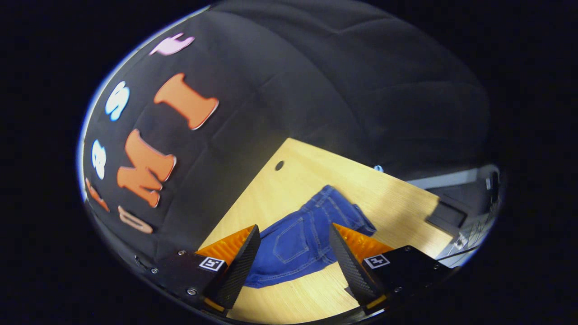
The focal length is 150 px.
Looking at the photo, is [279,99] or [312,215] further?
[279,99]

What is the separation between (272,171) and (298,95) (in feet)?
1.344

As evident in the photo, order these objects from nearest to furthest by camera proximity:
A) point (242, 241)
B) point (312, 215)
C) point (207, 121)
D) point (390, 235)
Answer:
1. point (242, 241)
2. point (390, 235)
3. point (312, 215)
4. point (207, 121)

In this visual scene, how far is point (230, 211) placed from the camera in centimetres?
67.2

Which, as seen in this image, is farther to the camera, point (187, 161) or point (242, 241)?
point (187, 161)

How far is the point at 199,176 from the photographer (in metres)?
0.555

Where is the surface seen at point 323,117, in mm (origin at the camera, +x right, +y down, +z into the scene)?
(161, -262, 641)

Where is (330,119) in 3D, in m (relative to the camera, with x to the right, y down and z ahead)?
(0.193, -0.252, 0.638)

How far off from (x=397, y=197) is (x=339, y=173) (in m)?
0.187

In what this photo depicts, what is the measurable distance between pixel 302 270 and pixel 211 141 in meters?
0.604

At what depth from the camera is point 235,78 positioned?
477mm

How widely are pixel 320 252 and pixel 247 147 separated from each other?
21.45 inches

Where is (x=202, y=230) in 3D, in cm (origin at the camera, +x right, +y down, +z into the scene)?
(-50.3, 42.6, 64.9)

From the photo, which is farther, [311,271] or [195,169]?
[195,169]

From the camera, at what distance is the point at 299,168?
531 millimetres

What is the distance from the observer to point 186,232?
60.0 cm

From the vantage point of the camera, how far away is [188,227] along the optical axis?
0.599m

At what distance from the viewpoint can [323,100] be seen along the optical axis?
0.574m

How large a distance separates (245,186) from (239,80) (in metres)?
0.564

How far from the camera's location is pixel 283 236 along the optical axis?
0.365 m

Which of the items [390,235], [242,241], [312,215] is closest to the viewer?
[242,241]

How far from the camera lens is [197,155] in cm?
52.1

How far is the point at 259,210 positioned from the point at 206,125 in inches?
17.50
